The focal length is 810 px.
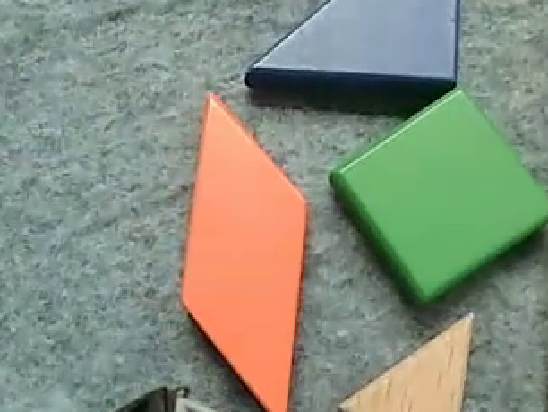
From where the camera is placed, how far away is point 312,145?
7.53 inches

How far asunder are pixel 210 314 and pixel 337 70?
6.1 cm

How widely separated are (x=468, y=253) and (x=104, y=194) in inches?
3.26

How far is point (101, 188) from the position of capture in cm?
18.8

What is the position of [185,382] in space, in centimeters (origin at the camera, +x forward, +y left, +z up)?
(17.6, 2.0, -3.9)

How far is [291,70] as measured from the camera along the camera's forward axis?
0.611 feet

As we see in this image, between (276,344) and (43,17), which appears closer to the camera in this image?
(276,344)

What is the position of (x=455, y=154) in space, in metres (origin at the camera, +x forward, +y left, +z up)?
(0.181, -0.039, 0.011)

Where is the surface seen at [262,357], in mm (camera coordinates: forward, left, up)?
(168, 2, -32)

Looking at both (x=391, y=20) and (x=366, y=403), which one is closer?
(x=366, y=403)

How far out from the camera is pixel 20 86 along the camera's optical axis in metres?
0.195

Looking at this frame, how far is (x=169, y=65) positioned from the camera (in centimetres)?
19.7

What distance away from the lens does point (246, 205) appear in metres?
0.177

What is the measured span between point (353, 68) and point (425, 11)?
0.021 m

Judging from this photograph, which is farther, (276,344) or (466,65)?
(466,65)

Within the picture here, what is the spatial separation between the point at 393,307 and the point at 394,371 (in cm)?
1.7

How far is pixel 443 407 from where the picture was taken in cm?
16.7

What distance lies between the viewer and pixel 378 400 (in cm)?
16.7

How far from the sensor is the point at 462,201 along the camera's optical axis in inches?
7.00

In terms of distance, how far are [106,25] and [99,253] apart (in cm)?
5.6

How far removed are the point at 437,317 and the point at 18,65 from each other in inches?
4.55
